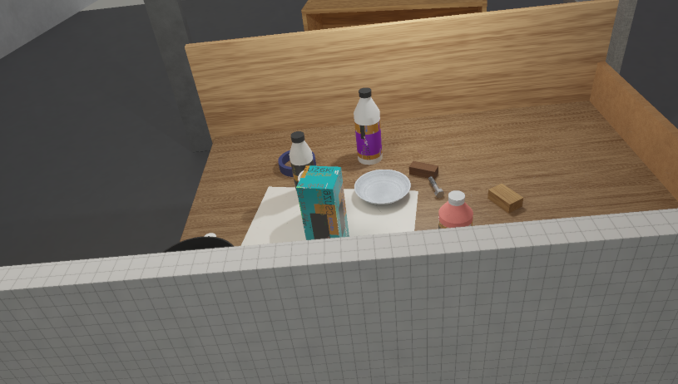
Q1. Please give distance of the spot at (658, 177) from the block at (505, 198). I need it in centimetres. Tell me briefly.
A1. The straight-line distance between the spot at (658, 177) and the block at (505, 198) is 35.4 cm.

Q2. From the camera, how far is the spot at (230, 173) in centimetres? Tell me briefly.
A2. The camera is separated from the spot at (230, 173) by 133.1 cm.

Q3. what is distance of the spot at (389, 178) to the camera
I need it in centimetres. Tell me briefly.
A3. The camera is separated from the spot at (389, 178) by 122.4 cm.

